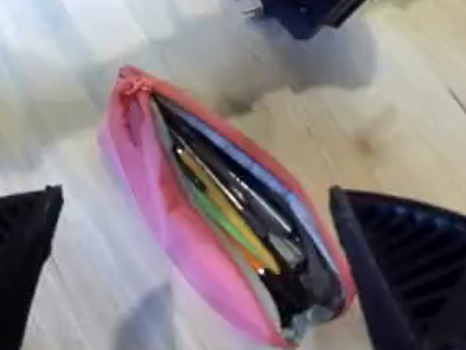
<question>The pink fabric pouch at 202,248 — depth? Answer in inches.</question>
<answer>roughly 15.2 inches</answer>
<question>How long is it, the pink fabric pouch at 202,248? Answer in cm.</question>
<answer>roughly 21.7 centimetres</answer>
